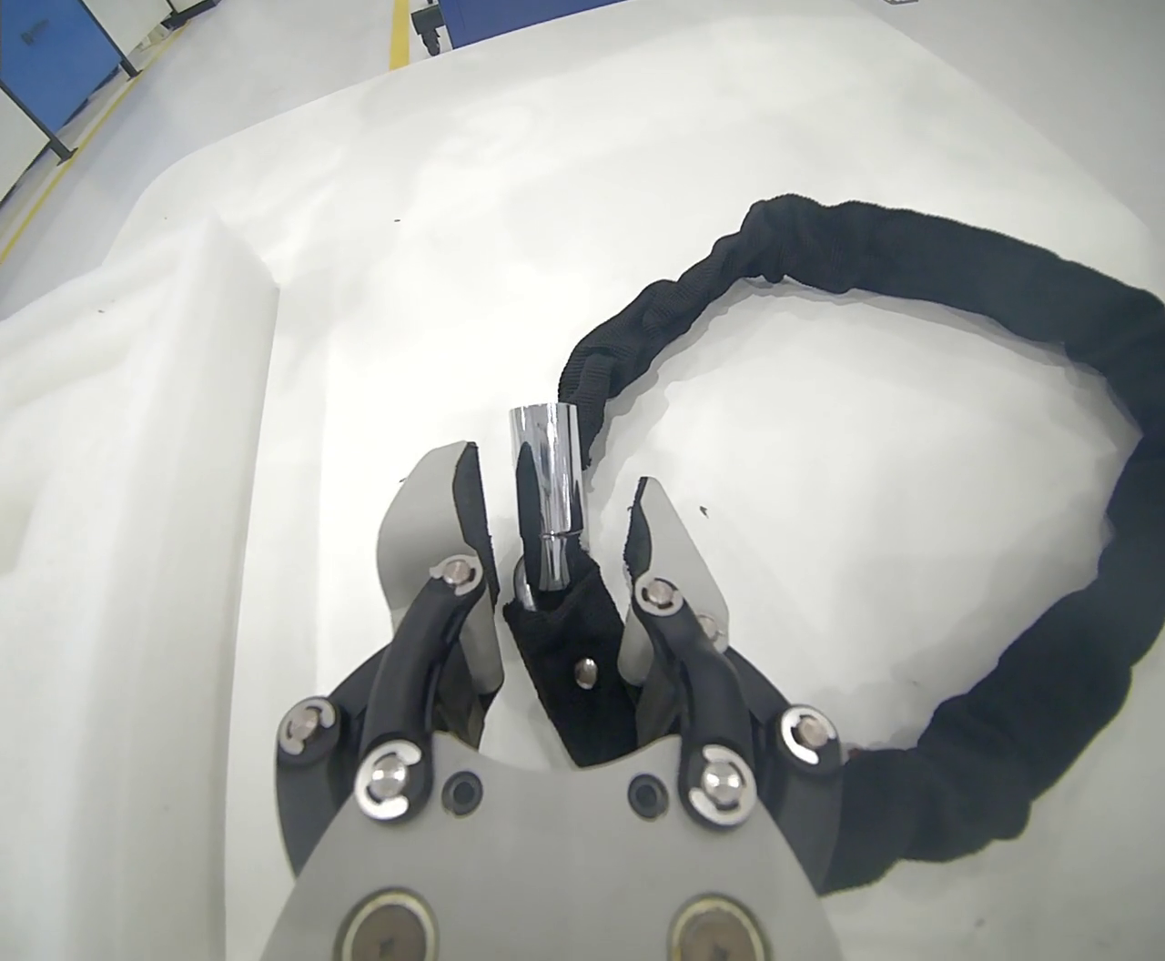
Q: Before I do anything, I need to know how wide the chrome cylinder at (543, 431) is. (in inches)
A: 0.6 inches
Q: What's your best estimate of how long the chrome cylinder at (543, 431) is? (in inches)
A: 1.9 inches
